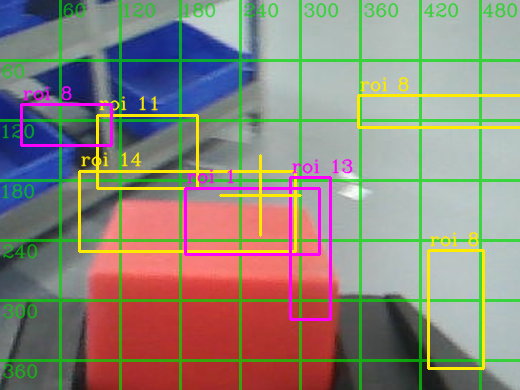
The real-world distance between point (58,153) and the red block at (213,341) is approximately 5 ft.
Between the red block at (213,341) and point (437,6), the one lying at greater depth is point (437,6).
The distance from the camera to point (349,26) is 11 ft.
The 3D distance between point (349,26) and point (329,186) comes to 4 ft.
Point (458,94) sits 8 ft from the camera.
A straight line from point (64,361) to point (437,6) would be 12 ft long.
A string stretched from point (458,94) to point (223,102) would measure 3 ft.
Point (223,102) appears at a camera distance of 7 ft.
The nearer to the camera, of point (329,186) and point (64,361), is point (64,361).
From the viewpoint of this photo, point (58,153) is 5 ft away.
